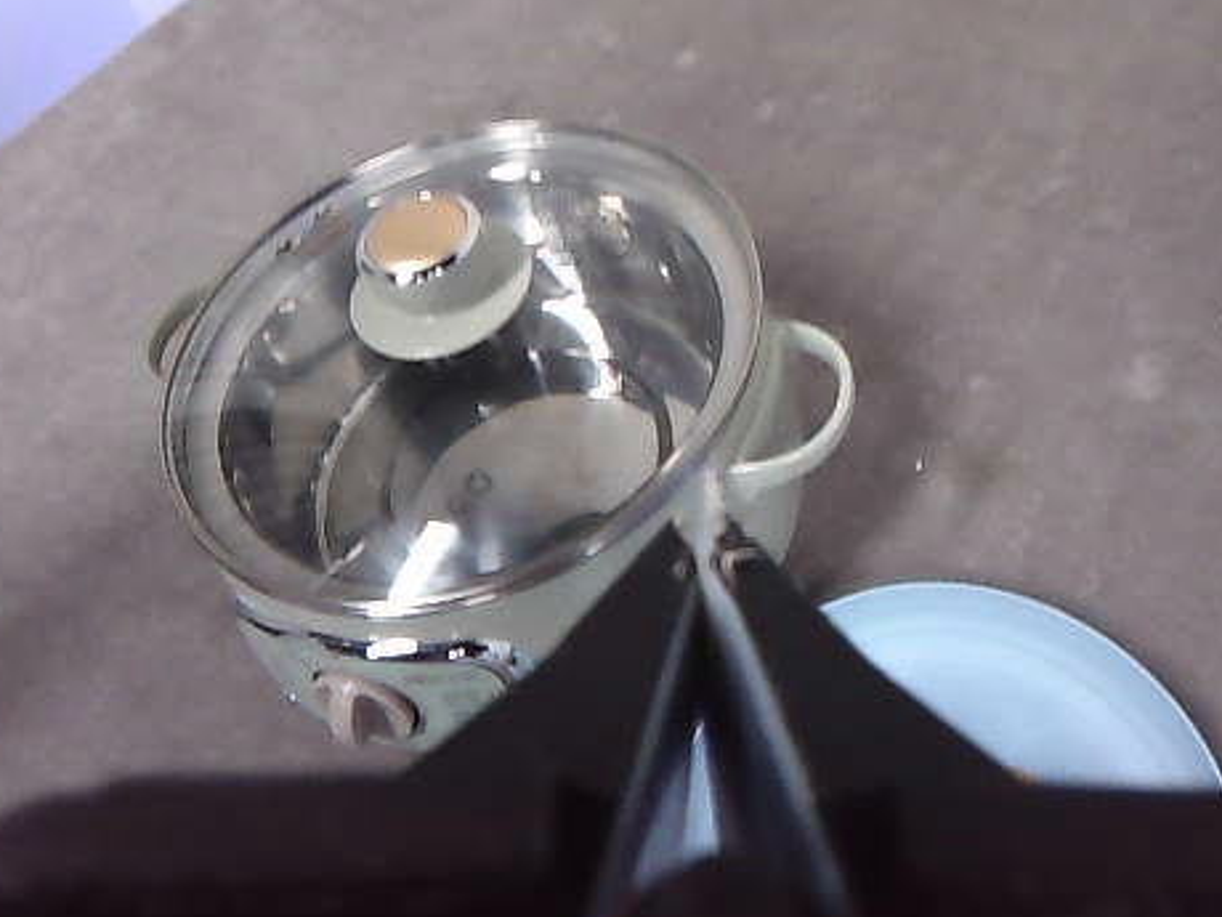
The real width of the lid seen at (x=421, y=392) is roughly 236 mm.
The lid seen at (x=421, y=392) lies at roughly 575 mm from the camera.
